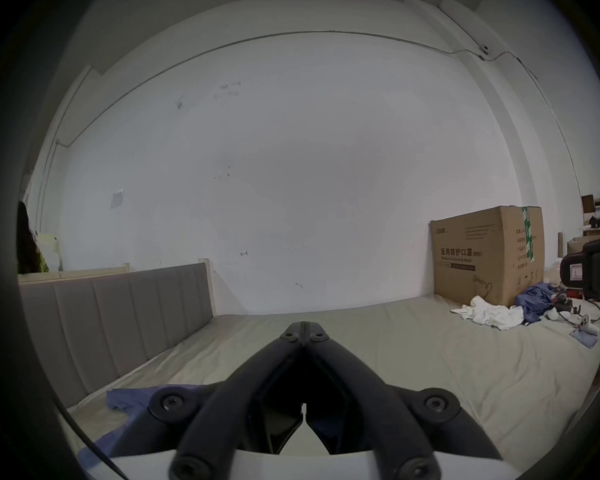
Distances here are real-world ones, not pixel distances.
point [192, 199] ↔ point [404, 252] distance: 148.9 cm
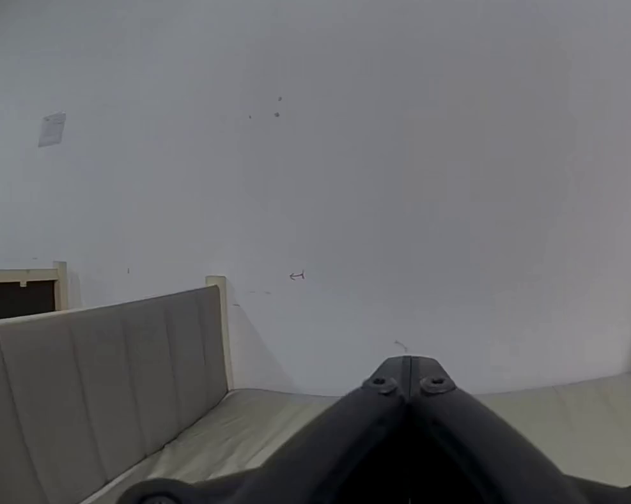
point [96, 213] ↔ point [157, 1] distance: 99.2 cm
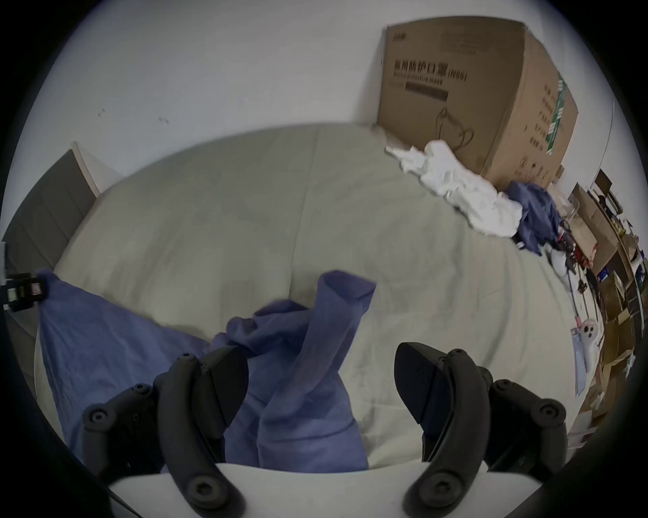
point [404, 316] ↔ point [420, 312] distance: 2.2 cm
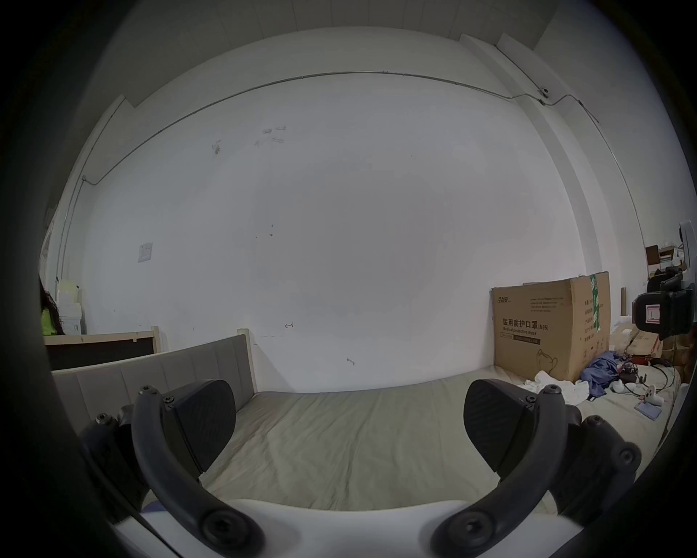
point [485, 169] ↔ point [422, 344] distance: 135.1 cm
